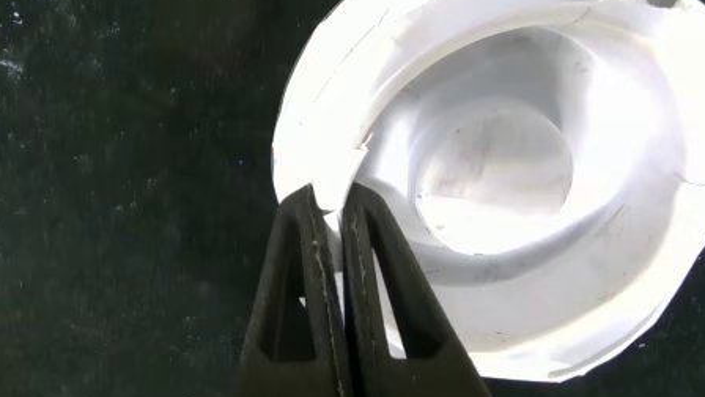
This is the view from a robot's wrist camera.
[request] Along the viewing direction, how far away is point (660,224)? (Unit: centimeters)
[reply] 13.3
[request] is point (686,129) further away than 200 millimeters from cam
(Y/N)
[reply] N
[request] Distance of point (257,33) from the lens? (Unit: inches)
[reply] 4.7
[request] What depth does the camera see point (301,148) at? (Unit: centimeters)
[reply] 11.4
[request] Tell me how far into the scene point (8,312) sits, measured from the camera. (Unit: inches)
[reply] 5.4
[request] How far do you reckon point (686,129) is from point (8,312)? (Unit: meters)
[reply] 0.183
